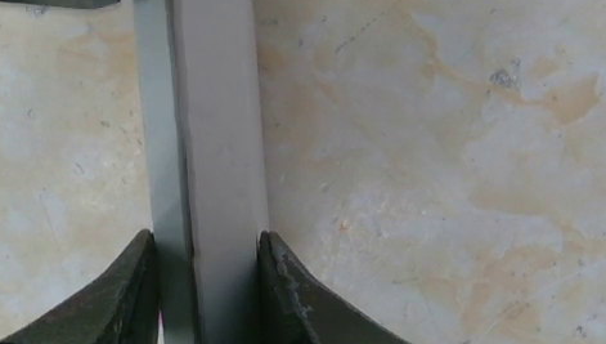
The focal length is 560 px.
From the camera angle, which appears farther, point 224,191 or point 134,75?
point 134,75

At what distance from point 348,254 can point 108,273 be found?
0.126m

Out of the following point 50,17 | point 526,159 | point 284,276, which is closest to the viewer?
point 284,276

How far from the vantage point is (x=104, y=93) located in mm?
200

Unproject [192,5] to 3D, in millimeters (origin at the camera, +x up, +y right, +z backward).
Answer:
(33, -22, -109)

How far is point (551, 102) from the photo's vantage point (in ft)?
0.699

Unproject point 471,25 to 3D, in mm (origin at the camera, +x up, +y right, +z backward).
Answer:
(52, 59, -206)

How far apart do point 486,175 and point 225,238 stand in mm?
127

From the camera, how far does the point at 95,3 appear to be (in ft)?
0.339

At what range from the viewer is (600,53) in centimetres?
21.2

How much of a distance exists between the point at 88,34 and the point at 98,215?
0.069 m

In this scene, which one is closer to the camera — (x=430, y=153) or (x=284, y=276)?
(x=284, y=276)

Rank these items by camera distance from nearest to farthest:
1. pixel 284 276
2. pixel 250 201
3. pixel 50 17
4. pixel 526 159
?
1. pixel 284 276
2. pixel 250 201
3. pixel 50 17
4. pixel 526 159

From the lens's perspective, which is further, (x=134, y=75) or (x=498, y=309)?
(x=498, y=309)

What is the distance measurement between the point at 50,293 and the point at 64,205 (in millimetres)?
37

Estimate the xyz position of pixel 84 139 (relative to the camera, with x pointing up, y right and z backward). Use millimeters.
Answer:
(12, -83, -202)

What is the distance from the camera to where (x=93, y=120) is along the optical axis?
0.201 meters

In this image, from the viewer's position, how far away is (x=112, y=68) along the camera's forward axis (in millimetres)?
199

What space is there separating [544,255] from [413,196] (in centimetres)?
5.5

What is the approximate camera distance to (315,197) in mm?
212

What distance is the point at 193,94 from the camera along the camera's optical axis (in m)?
0.110

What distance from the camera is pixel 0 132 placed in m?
0.199

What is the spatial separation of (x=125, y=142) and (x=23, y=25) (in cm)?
5.8
